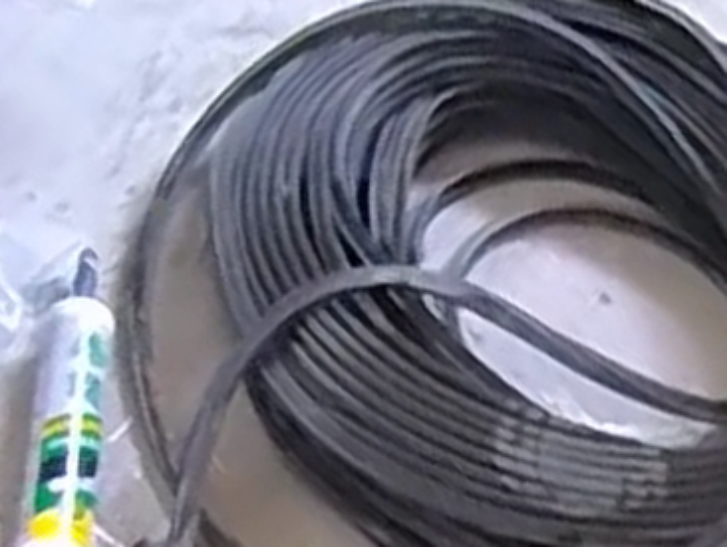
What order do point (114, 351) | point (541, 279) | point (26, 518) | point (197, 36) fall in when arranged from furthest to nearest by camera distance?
1. point (197, 36)
2. point (541, 279)
3. point (114, 351)
4. point (26, 518)

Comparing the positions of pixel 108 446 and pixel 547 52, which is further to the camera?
pixel 547 52

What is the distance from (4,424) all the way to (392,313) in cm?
27.8

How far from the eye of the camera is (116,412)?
1.04 meters

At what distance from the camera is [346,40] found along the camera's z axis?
1.24m

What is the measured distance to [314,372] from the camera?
1.01 meters

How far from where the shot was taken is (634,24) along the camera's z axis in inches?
51.06

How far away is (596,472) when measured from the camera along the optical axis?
96.0 cm

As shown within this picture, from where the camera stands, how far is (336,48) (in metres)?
1.23

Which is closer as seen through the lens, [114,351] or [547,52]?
[114,351]

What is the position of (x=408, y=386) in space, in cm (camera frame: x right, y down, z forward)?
(2.9, 7.4, 98.7)

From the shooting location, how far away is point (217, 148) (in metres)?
1.20

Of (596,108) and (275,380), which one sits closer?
(275,380)

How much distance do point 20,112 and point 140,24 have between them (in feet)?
0.48

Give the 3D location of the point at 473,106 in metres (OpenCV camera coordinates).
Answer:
(0.089, -0.135, 1.254)

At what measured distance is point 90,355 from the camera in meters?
1.04

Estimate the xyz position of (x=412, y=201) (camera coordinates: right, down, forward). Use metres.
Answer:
(0.038, -0.056, 1.215)

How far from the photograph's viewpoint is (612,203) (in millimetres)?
1231

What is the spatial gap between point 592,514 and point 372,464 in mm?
144

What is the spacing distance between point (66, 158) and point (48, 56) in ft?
0.44

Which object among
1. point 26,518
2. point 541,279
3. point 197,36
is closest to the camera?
point 26,518

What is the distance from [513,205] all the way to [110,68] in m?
0.37

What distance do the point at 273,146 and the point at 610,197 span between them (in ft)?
0.91
